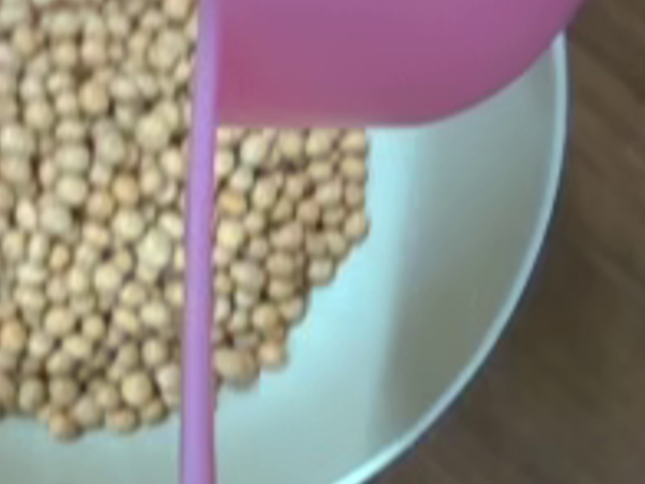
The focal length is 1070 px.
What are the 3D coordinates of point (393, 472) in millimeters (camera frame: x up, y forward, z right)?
(-62, 287, 18)

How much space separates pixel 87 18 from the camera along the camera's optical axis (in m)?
0.226

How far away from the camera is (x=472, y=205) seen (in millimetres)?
213

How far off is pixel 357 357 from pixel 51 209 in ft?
0.229

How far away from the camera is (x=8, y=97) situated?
0.218 meters

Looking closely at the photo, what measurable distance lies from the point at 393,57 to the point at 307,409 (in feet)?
0.374

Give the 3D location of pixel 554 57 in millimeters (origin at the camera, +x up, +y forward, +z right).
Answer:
(32, 194, 40)

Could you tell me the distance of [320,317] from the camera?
0.785 ft

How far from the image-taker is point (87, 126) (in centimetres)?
22.1

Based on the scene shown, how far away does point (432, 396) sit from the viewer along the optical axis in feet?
0.624

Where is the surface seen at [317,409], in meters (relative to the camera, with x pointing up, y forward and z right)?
(-0.034, 0.216, -0.001)

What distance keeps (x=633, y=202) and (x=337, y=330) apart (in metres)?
0.113

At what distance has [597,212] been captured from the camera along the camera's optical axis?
30.4 centimetres

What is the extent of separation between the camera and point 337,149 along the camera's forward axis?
246 millimetres

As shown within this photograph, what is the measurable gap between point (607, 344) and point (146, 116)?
147 mm

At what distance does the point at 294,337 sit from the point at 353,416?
0.040m

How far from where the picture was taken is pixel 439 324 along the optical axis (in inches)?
8.10
